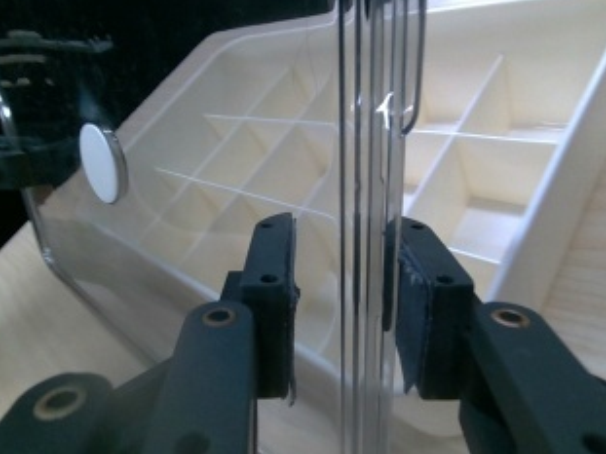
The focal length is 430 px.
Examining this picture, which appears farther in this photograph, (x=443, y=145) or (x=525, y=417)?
(x=443, y=145)

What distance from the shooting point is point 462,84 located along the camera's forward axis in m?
0.253

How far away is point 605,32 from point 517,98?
0.056 metres

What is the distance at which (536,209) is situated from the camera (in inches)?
5.17

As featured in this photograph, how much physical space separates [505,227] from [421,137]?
0.207ft

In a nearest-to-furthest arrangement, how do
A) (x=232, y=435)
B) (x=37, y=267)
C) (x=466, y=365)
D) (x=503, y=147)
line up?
(x=232, y=435)
(x=466, y=365)
(x=503, y=147)
(x=37, y=267)

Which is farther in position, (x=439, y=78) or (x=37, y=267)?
(x=37, y=267)

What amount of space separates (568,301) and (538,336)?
14.1 cm

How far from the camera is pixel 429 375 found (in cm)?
7.9

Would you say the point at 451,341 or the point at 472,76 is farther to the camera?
the point at 472,76

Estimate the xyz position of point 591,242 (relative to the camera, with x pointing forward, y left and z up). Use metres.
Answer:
(0.194, -0.132, -0.007)

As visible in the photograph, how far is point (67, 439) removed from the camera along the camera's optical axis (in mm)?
51

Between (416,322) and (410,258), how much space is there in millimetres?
13

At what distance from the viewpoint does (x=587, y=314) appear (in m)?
0.177

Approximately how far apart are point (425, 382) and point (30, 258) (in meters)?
0.513

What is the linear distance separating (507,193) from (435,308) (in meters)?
0.166

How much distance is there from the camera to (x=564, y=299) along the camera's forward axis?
0.605ft

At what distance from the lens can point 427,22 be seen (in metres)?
0.239

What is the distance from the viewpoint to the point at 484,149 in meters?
0.202

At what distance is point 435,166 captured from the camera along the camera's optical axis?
20.3cm

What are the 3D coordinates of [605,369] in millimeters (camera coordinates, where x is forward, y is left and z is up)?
(163, -116, -55)

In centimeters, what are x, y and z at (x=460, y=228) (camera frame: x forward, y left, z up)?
(22.8, -8.5, -0.1)

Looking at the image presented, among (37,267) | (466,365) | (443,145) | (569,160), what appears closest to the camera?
(466,365)
